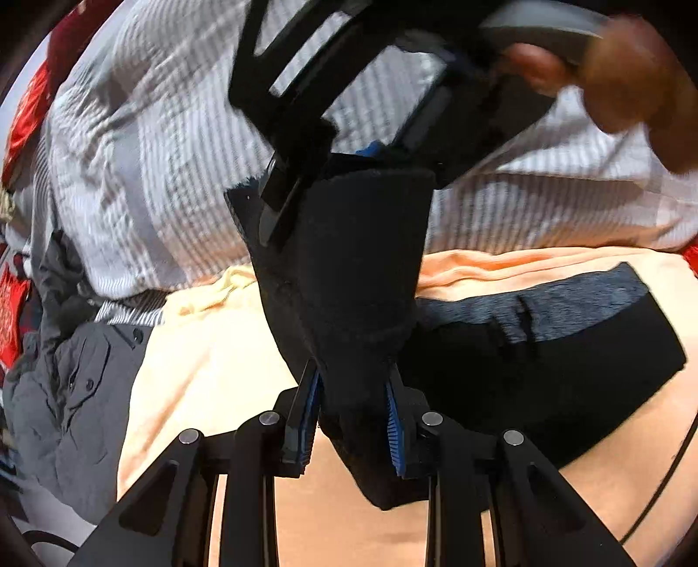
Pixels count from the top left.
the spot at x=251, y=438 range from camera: 7cm
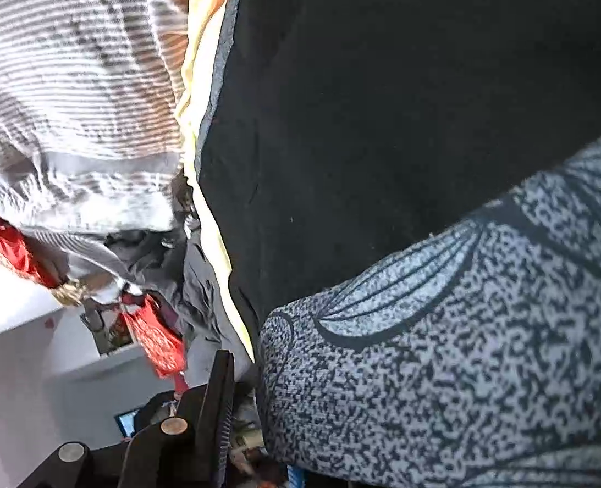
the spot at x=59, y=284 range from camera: 105cm
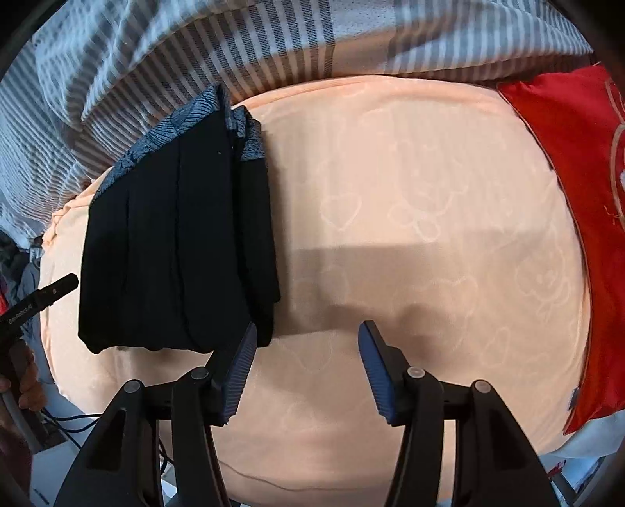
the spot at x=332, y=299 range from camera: 17cm
